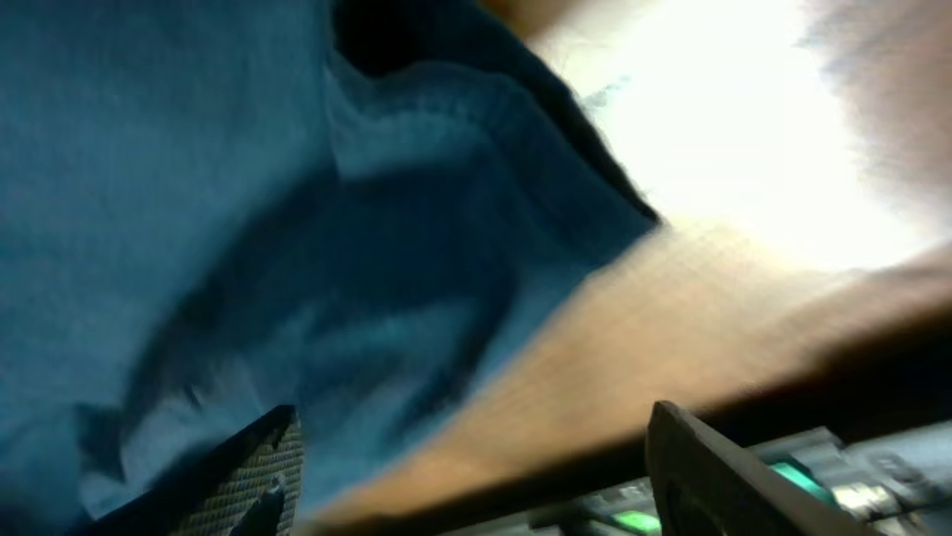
How far laterally do the gripper fingers have to travel to be aligned with the garment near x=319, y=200? I need it in millimeters.
Left 40 millimetres.
How far forward along the tool axis does the garment sit relative to the gripper's fingertips? I need it in millimeters.
Approx. 50 millimetres.
Find how much the garment is above or below the end effector axis, per the wrist camera. I need it in millimeters.
Up 34 millimetres.
